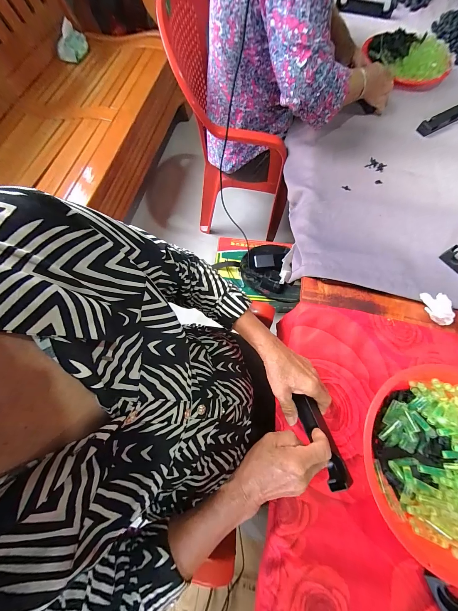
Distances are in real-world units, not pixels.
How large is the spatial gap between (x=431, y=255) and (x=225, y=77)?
2.132 feet

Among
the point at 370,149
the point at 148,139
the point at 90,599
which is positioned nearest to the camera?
the point at 90,599

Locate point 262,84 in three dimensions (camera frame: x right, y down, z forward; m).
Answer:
(0.085, -0.559, 0.595)

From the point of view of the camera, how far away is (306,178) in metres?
0.594

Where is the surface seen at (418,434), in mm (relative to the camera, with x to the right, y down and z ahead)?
(291, 199, 360)

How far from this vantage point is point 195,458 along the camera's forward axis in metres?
0.321

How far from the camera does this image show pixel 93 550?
0.669ft

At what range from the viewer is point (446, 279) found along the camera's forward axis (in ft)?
1.557

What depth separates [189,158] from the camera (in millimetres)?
1432

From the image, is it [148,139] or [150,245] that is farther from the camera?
[148,139]

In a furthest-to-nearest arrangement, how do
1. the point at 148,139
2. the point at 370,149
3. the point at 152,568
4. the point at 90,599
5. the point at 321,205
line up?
the point at 148,139
the point at 370,149
the point at 321,205
the point at 152,568
the point at 90,599

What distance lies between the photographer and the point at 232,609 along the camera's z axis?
0.604 metres

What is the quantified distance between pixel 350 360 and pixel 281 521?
270 millimetres

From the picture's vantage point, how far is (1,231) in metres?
0.172

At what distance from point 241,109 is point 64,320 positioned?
0.731 m

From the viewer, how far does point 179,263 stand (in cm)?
35.4

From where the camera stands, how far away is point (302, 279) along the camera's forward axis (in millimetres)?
480

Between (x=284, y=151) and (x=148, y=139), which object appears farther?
(x=148, y=139)

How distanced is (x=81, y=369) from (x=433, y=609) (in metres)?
0.550

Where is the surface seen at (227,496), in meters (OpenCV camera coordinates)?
(-0.001, 0.230, 0.281)

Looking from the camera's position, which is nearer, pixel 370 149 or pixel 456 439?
pixel 456 439

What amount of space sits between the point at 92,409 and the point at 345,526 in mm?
405

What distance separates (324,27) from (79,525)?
78.7cm
